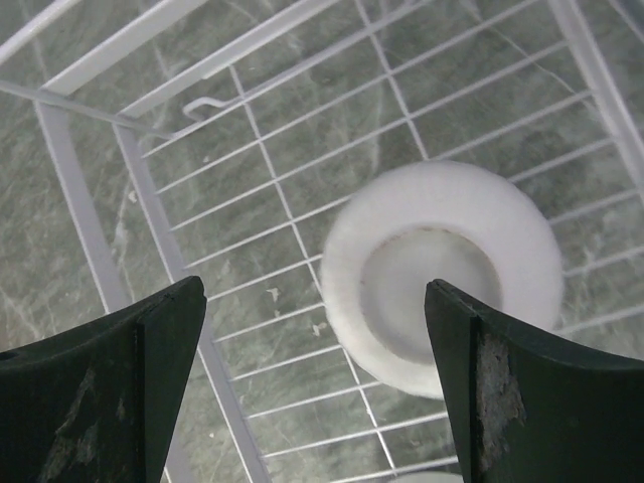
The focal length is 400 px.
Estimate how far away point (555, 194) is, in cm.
23.4
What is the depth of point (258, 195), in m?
0.291
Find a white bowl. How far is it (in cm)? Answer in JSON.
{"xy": [448, 220], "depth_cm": 17.5}
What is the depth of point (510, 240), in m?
0.169
